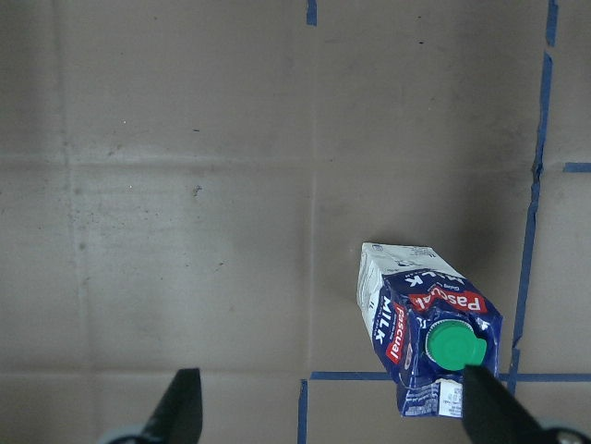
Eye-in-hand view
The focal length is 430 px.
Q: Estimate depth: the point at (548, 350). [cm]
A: 47.7 centimeters.
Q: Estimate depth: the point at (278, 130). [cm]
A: 43.3 centimeters.
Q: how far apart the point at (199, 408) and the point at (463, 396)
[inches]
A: 3.5 inches.
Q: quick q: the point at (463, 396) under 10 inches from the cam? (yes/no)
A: Yes.
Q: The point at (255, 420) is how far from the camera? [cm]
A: 49.4 centimeters.
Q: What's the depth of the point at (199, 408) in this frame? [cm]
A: 14.5 centimeters.
